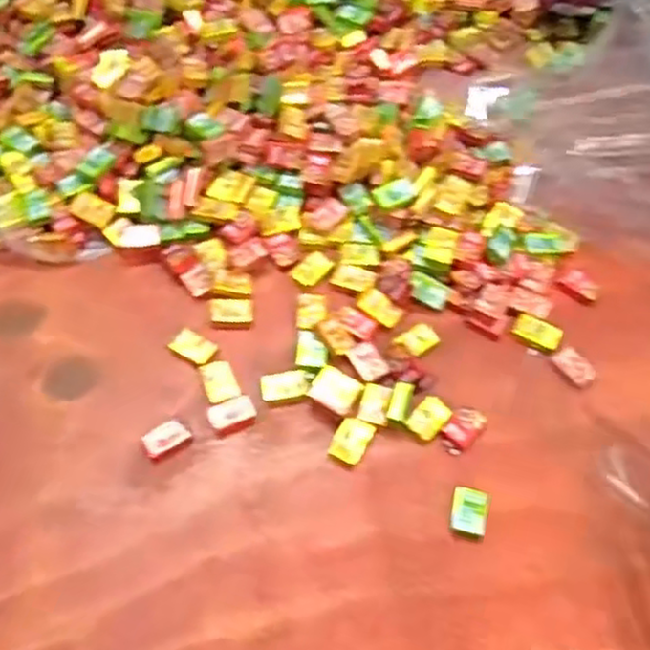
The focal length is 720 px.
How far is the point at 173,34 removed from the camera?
54.3cm

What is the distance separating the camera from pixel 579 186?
508 mm

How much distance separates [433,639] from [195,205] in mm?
305

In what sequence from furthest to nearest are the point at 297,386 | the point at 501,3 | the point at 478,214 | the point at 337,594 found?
1. the point at 501,3
2. the point at 478,214
3. the point at 297,386
4. the point at 337,594

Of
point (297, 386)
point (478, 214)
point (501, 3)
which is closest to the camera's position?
point (297, 386)

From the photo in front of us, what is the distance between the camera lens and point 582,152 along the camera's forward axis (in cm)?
51.1

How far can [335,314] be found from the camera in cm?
45.8

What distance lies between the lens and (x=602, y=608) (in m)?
0.381

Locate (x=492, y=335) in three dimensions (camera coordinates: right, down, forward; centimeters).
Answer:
(10.7, 0.7, 46.4)

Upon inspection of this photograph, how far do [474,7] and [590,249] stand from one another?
0.247 m

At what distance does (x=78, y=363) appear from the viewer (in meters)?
0.445

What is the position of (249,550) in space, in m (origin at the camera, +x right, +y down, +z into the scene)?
(-0.041, 0.122, 0.393)

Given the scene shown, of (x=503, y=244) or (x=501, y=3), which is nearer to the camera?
(x=503, y=244)

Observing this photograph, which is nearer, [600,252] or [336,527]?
[336,527]

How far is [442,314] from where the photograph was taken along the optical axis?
1.535 feet

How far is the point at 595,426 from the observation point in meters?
0.438

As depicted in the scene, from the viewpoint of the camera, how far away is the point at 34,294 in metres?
0.468

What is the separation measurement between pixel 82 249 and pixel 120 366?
90 millimetres

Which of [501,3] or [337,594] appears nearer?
[337,594]

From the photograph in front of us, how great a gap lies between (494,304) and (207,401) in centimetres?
18.9

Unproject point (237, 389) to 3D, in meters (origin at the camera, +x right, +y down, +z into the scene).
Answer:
(-0.053, 0.039, 0.433)

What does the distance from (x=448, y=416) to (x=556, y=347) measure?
84 millimetres
